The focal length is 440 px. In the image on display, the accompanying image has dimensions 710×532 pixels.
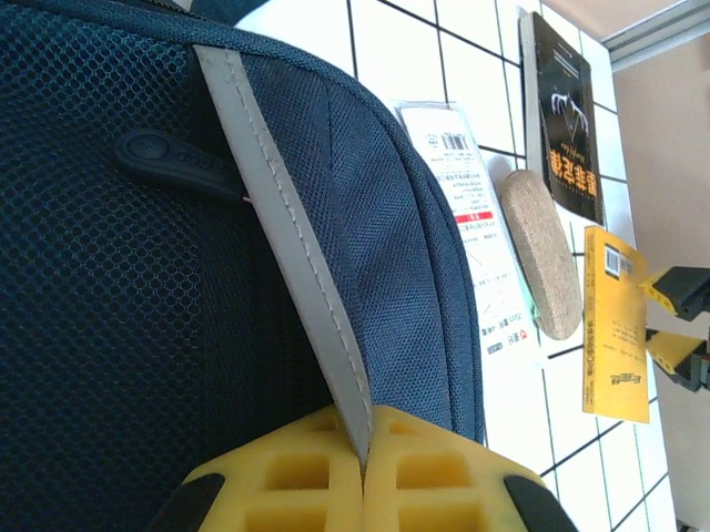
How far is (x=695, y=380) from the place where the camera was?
0.484 meters

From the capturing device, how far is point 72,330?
0.286 feet

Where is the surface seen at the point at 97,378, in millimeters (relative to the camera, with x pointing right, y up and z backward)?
(-51, -22, -87)

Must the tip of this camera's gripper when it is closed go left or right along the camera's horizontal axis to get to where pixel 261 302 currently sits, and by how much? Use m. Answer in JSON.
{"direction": "left", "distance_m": 0.022}

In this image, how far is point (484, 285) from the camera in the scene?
1.068ft

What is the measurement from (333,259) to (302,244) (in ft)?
0.036

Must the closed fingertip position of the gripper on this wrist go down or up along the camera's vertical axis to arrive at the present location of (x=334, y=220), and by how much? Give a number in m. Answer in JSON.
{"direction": "up", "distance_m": 0.045}

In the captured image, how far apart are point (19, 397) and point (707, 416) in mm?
785

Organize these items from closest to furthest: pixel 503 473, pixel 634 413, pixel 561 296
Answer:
pixel 503 473 → pixel 561 296 → pixel 634 413

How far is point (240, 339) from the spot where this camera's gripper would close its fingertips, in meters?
0.032

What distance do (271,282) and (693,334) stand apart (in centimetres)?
72.4

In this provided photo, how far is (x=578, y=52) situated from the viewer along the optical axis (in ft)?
1.828

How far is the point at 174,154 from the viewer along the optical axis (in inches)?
3.84

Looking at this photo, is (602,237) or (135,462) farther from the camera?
(602,237)

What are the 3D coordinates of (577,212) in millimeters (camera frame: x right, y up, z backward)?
(239, 60, -464)

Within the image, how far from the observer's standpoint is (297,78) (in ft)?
0.362

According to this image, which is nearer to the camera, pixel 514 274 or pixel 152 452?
pixel 152 452

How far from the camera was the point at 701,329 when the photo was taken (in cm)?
61.0

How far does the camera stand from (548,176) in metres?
0.426

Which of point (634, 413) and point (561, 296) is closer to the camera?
point (561, 296)

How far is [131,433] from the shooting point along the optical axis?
0.087 m

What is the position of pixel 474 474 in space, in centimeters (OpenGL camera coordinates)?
(1.8, -3.1, -6.5)

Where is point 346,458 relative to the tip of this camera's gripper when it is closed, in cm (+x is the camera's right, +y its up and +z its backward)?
(-0.2, 0.4, 2.5)

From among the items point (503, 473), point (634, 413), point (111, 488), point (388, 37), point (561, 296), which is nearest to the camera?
point (503, 473)

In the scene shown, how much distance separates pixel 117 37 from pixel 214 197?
43mm

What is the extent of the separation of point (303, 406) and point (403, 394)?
0.080ft
